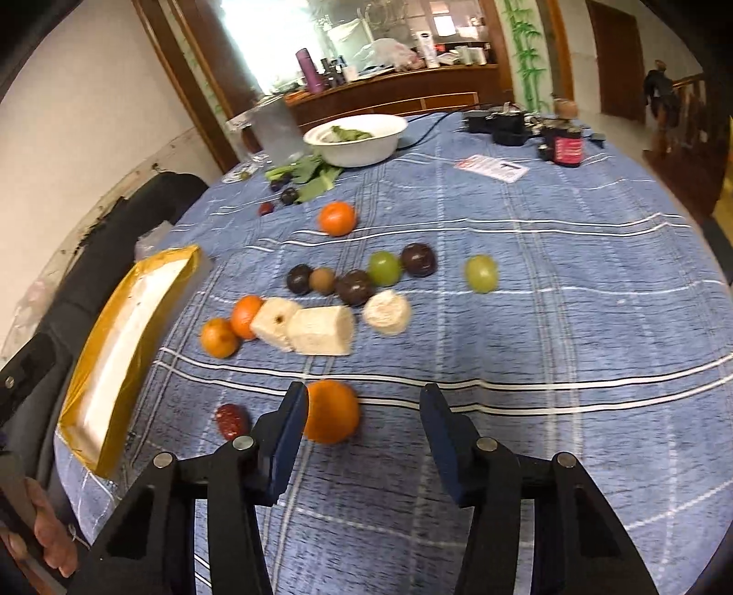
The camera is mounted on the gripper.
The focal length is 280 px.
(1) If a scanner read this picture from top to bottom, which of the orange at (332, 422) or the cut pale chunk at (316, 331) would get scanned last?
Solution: the orange
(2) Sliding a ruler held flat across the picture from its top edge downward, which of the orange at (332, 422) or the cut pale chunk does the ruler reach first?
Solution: the cut pale chunk
